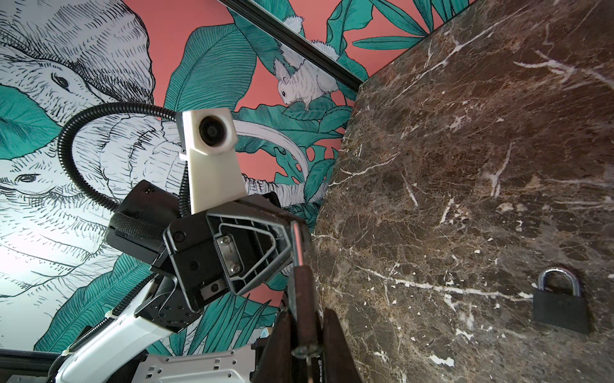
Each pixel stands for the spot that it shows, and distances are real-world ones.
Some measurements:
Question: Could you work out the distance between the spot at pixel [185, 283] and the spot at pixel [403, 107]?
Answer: 53.0 centimetres

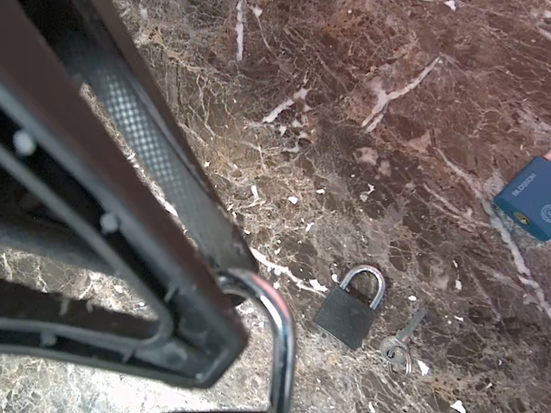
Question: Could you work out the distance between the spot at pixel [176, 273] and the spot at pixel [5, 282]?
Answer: 3.6 centimetres

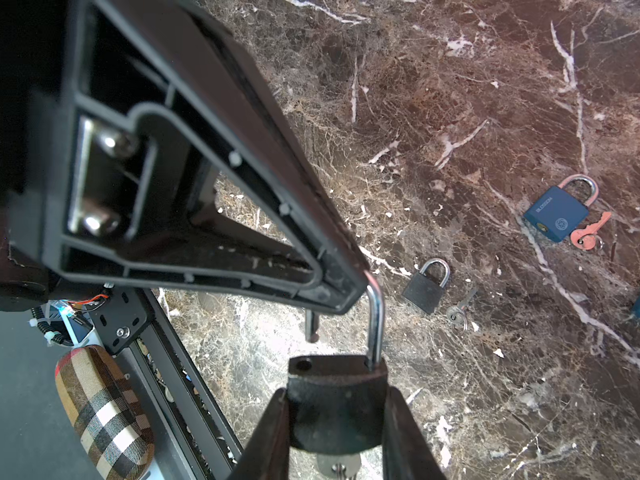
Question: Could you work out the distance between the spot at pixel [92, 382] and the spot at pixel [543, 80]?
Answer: 57.1 centimetres

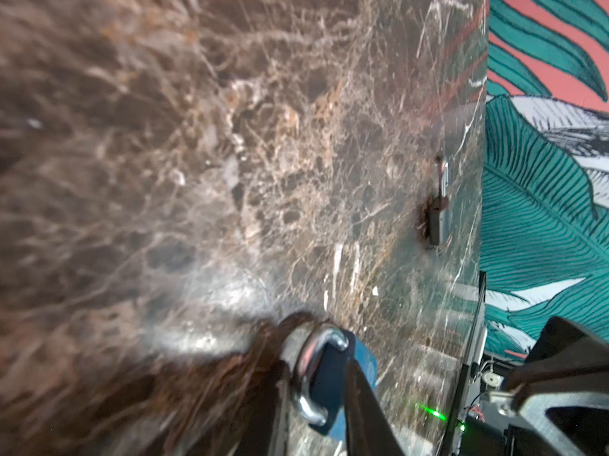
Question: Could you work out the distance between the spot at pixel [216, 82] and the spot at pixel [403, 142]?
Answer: 12.5 centimetres

